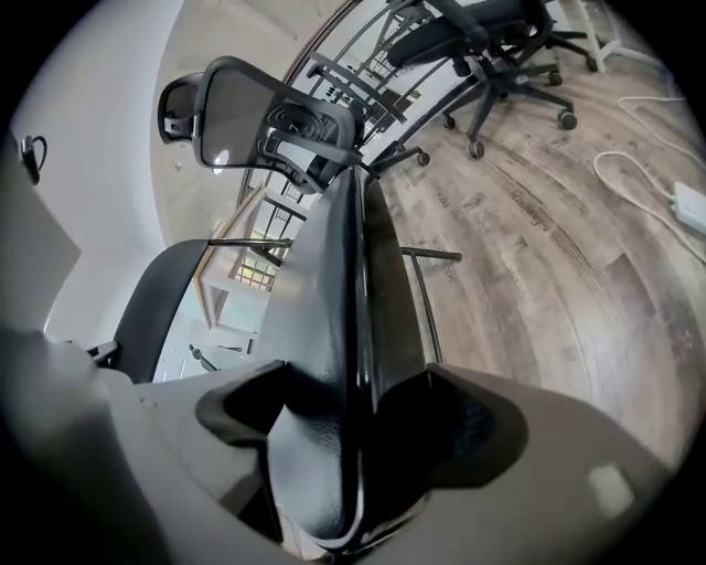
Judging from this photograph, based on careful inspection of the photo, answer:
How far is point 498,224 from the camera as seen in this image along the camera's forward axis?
37.0 centimetres

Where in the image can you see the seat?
(342, 330)

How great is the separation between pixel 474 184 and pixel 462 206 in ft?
0.332

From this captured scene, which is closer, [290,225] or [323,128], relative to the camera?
[323,128]

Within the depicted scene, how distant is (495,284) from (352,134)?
732 mm

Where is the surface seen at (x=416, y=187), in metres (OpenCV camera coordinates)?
(0.309, -0.470, 0.735)

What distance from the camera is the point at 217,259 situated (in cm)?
74.7

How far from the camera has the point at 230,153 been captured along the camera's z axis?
0.529 m

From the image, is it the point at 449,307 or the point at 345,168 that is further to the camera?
the point at 345,168

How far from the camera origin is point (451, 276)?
454 millimetres

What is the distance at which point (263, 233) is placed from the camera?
1.887 meters

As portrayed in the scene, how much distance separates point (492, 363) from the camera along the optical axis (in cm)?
28.7

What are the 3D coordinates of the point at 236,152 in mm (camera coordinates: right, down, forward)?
(-532, -580, 541)

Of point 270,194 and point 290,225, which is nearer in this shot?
point 270,194

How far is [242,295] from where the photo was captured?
766 mm

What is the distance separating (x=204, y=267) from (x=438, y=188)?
1146mm

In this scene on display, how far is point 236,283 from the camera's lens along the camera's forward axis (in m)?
0.750

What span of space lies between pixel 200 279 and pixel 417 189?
3.768ft
